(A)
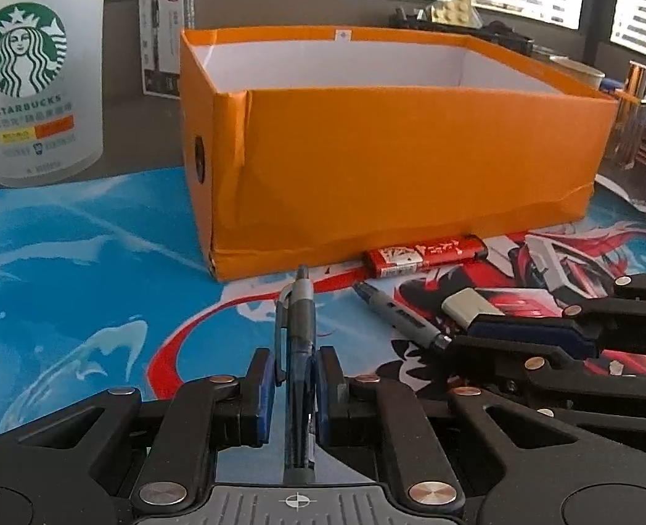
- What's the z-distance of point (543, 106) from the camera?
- 245 mm
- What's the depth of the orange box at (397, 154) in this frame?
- 228 mm
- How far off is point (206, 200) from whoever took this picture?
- 232 mm
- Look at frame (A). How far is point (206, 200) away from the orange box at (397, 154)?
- 101 mm
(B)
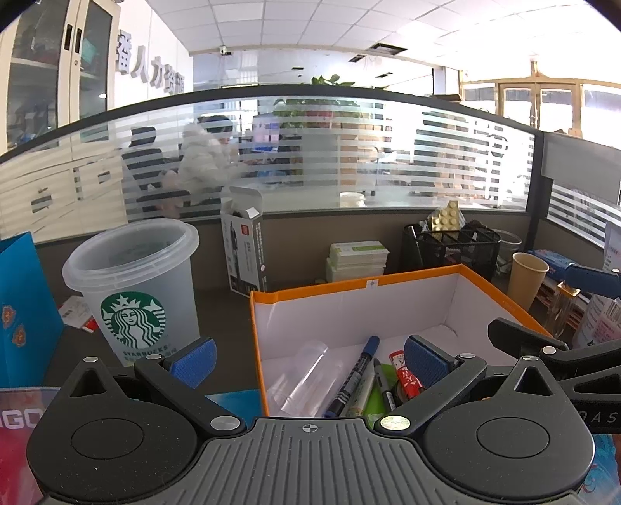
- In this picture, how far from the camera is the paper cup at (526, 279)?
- 398 mm
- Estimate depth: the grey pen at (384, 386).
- 280 mm
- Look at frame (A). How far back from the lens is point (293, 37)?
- 357 mm
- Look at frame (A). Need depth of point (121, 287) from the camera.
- 232 mm
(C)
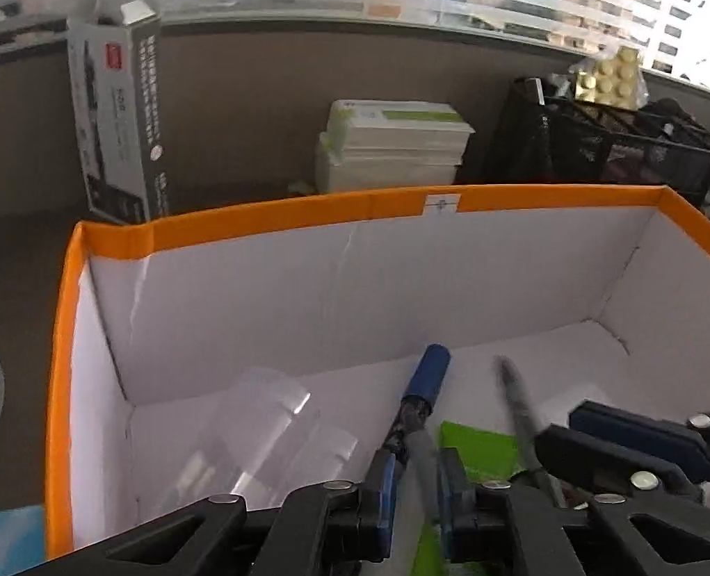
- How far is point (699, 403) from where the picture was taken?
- 234 mm
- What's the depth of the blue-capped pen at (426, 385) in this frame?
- 239 mm
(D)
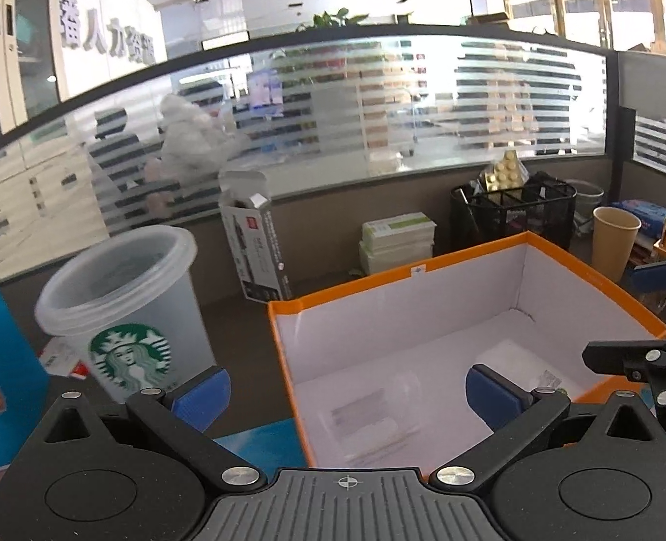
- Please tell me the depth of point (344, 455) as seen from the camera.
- 279 mm
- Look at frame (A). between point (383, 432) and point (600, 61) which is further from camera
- point (600, 61)
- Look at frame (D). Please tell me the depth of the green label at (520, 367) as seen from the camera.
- 305 mm
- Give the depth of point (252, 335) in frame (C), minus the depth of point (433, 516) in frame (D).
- 174 mm
